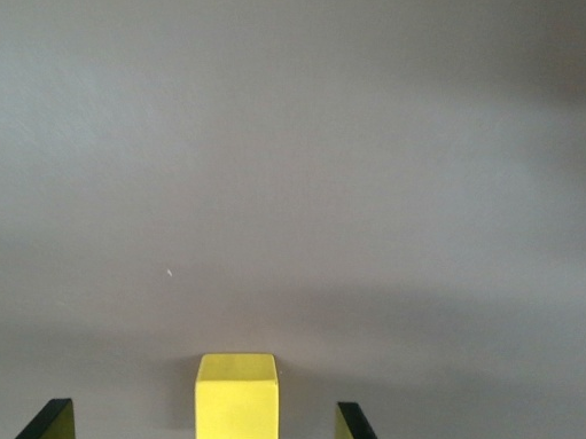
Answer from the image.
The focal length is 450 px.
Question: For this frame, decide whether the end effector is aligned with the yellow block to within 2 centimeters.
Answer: No.

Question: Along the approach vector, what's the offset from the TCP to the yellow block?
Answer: 9.7 centimeters.

